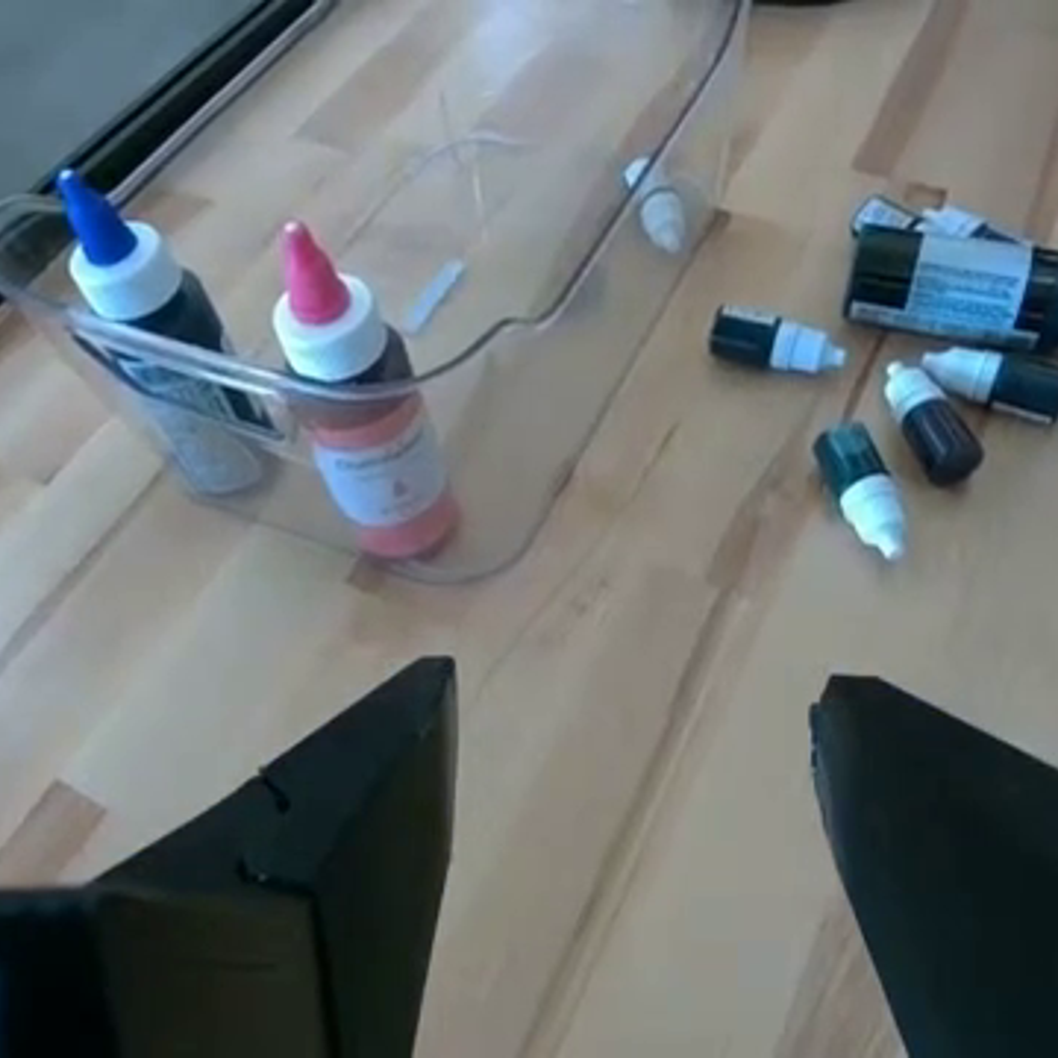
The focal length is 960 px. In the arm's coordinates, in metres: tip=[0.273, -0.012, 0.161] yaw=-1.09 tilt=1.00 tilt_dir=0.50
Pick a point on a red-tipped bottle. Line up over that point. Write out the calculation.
Red-tipped bottle: at (377, 439)
Spot straight below the gripper: (619, 1002)
Offset right in the picture: about -0.064 m
Offset up in the picture: about 0.133 m
Picture right, in the arm's axes = (cos(yaw), sin(yaw)) = (cos(-1.09), sin(-1.09)) = (0.462, -0.887)
Picture up, in the arm's axes = (-sin(yaw), cos(yaw)) = (0.887, 0.462)
Move = offset right * picture right + offset up * picture up = -0.064 * (0.462, -0.887) + 0.133 * (0.887, 0.462) = (0.088, 0.118) m
New position = tip + move = (0.273, -0.012) + (0.088, 0.118) = (0.361, 0.106) m
Length of the move = sqrt(0.088^2 + 0.118^2) = 0.147 m
Already lined up (within 0.02 m)? 0.147 >= 0.02, so no
